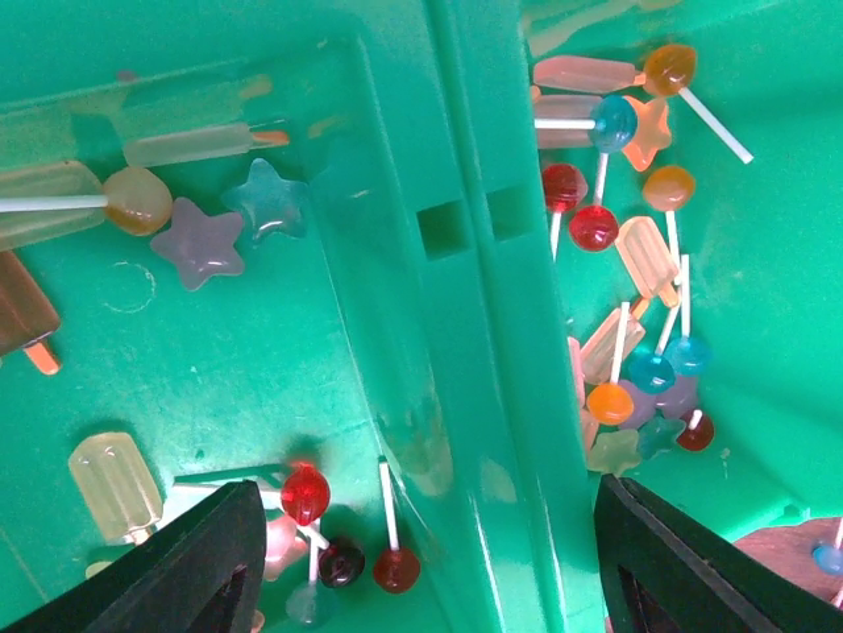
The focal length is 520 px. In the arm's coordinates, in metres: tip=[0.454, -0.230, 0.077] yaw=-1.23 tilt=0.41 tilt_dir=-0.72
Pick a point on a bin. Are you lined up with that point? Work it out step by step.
Bin: at (452, 376)
Spot straight below the gripper: (430, 509)
Offset right in the picture: about 0.001 m
Offset up in the picture: about 0.028 m
Picture right, in the arm's axes = (cos(yaw), sin(yaw)) = (cos(-1.23), sin(-1.23)) = (0.334, -0.942)
Picture up, in the arm's axes = (-sin(yaw), cos(yaw)) = (0.942, 0.334)
Move = offset right * picture right + offset up * picture up = 0.001 * (0.334, -0.942) + 0.028 * (0.942, 0.334) = (0.027, 0.008) m
Goal = tip + move = (0.454, -0.230) + (0.027, 0.008) = (0.481, -0.222) m
Distance to move = sqrt(0.027^2 + 0.008^2) = 0.028 m
Lined up (within 0.02 m)? 0.028 >= 0.02, so no
